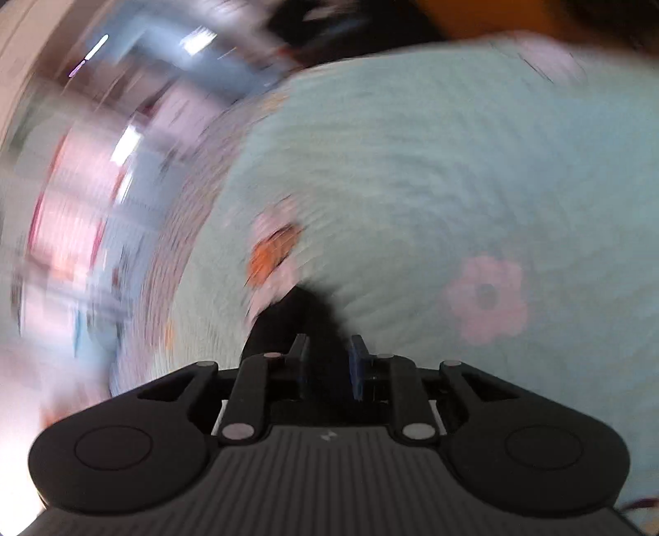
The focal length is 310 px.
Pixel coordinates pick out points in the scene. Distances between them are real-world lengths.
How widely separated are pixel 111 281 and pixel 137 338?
1245mm

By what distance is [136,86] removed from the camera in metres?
1.617

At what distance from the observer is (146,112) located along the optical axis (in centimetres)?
159.1

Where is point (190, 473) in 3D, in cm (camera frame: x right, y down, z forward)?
(-2.5, 3.5, 4.1)

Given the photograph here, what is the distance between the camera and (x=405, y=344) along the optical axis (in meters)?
0.191

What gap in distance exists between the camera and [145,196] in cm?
179.8

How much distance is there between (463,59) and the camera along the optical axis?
0.702 feet

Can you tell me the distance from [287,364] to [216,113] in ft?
7.087

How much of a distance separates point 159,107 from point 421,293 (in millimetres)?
2140

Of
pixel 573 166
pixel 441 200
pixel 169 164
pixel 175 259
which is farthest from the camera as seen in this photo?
pixel 169 164

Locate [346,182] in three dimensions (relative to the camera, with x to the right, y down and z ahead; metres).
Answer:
(0.014, -0.087, 0.293)

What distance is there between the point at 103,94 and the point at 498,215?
234.9 centimetres

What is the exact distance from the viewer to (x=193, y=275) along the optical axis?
608mm

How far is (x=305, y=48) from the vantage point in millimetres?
1040

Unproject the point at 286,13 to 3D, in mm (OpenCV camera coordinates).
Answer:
(-195, -1092, 950)

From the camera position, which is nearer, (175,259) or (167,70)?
(175,259)

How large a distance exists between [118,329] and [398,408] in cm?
264.7

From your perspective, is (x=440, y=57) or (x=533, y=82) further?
(x=440, y=57)

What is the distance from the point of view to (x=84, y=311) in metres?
1.803

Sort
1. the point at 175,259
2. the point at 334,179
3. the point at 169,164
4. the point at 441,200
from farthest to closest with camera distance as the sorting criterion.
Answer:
1. the point at 169,164
2. the point at 175,259
3. the point at 334,179
4. the point at 441,200

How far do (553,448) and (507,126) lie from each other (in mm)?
202

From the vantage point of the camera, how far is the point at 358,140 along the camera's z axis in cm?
29.8

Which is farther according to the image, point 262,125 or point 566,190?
point 262,125
